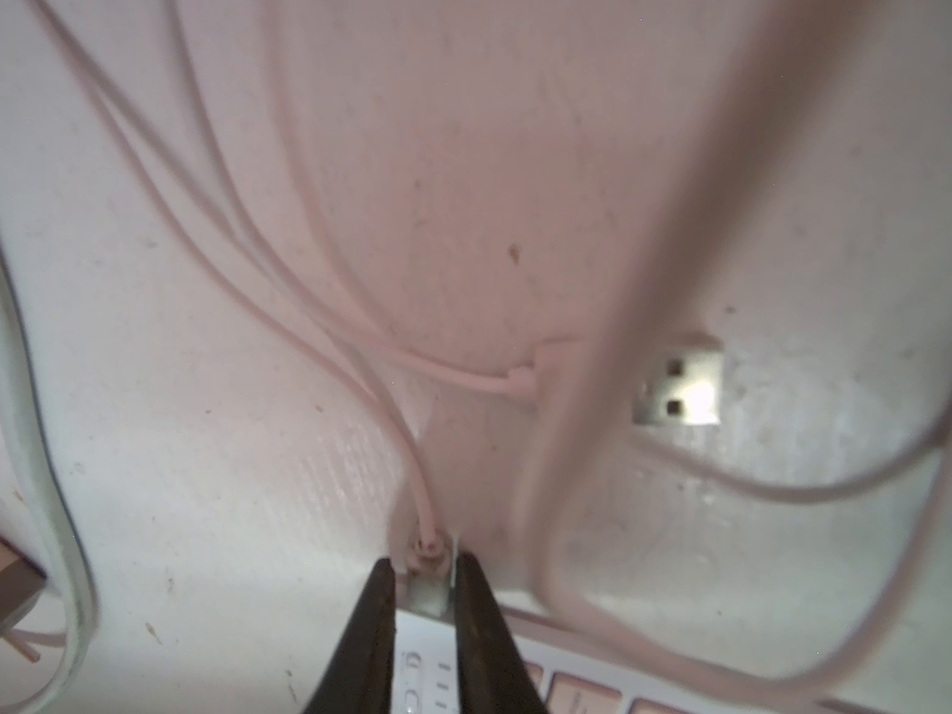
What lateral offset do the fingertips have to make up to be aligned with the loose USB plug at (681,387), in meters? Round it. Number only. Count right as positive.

0.04

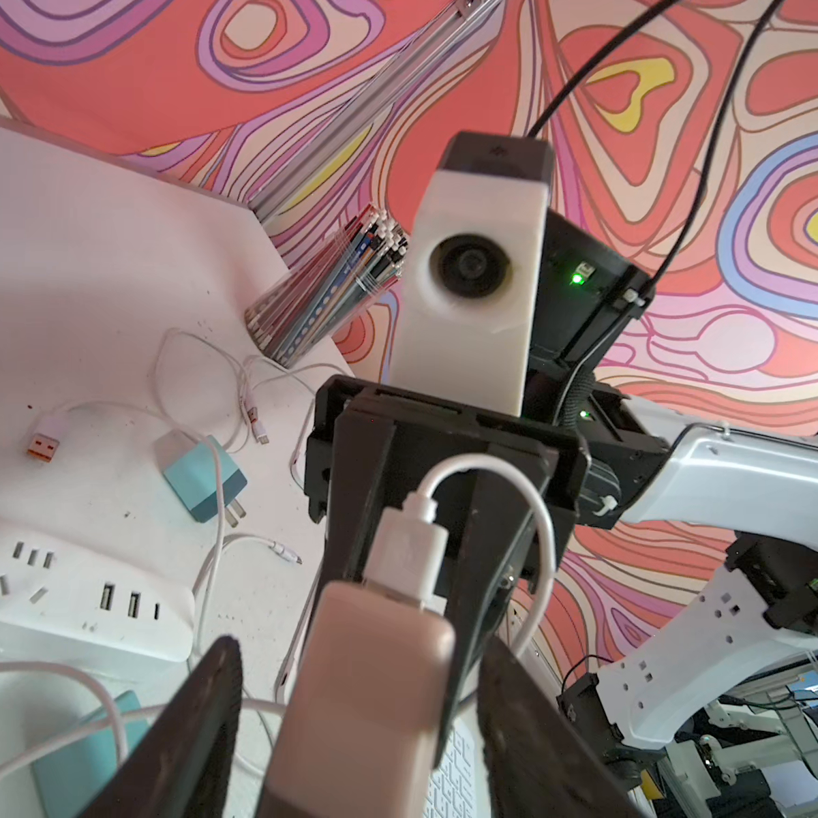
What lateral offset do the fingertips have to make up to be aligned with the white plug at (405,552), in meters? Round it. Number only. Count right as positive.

0.01

